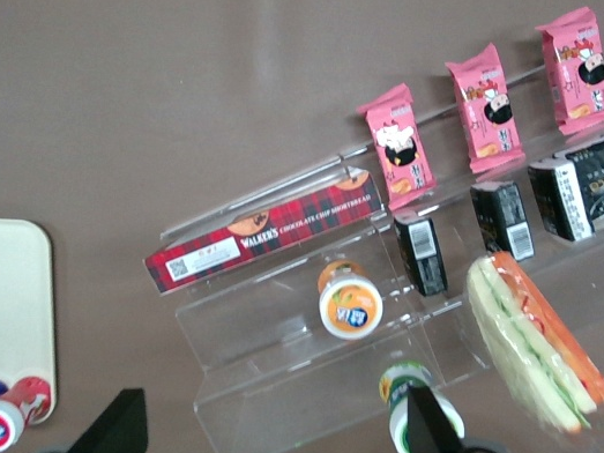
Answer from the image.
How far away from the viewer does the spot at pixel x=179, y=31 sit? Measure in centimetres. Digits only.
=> 52.3
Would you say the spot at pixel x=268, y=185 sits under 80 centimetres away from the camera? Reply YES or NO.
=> YES
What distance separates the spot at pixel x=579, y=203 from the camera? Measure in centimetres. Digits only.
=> 40.4
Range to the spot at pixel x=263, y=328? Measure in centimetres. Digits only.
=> 55.1
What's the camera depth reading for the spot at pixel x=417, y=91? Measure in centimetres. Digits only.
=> 53.1
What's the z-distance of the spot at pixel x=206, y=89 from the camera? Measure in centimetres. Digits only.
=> 53.1
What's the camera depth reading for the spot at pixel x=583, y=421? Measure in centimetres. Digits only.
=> 30.7
